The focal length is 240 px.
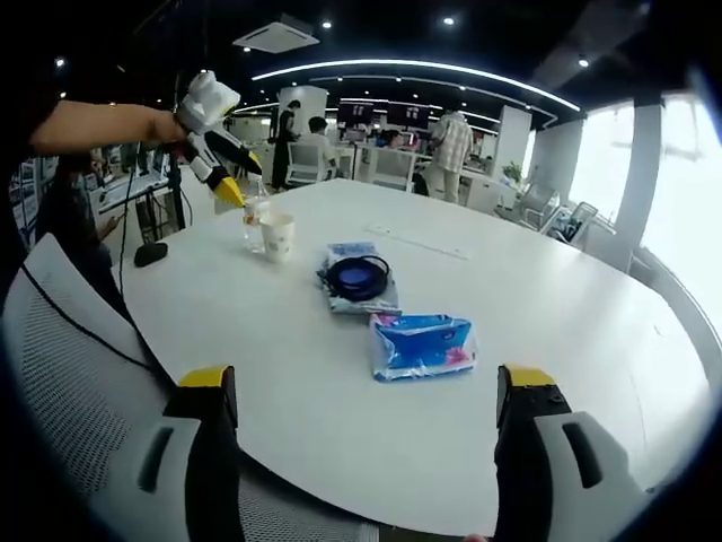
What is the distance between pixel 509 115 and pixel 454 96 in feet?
4.761

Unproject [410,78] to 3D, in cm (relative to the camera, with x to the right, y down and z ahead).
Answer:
(100.8, -421.0, 404.4)

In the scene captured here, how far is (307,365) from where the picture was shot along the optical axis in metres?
0.265

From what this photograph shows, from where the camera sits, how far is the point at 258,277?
406 mm

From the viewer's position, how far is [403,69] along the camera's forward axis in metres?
3.734

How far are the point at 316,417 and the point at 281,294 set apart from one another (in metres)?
0.220

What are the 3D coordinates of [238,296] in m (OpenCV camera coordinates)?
(-0.209, 0.050, 0.352)

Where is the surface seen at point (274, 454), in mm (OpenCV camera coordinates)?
(-86, 179, 161)

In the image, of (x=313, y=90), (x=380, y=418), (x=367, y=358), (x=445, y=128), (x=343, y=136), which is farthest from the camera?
(x=313, y=90)

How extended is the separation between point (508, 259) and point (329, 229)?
0.516 meters

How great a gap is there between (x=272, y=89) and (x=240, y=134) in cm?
159.1

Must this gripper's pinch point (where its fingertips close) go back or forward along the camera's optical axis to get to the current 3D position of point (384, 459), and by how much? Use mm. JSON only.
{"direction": "forward", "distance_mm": 45}

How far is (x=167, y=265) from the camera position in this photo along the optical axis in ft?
1.263

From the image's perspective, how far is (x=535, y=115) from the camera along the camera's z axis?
3.753 meters

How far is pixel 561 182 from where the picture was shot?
3.322 metres

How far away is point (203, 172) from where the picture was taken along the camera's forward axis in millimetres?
230

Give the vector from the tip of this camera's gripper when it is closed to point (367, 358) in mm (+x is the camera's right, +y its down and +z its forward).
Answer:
(-9, 62, 159)

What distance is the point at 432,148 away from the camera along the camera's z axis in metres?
2.503

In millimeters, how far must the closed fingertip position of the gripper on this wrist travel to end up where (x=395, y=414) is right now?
141

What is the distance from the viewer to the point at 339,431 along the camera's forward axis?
19.6 centimetres

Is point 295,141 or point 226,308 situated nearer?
point 226,308

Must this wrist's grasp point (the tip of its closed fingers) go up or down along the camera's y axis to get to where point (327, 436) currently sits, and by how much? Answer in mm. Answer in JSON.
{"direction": "down", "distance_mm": 113}

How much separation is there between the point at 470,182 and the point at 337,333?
3150 millimetres

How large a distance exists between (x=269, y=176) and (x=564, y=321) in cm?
489.7

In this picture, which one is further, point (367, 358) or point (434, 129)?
point (434, 129)

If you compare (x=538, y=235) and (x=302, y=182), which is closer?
(x=538, y=235)

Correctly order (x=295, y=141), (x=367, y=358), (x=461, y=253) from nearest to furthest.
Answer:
1. (x=367, y=358)
2. (x=461, y=253)
3. (x=295, y=141)
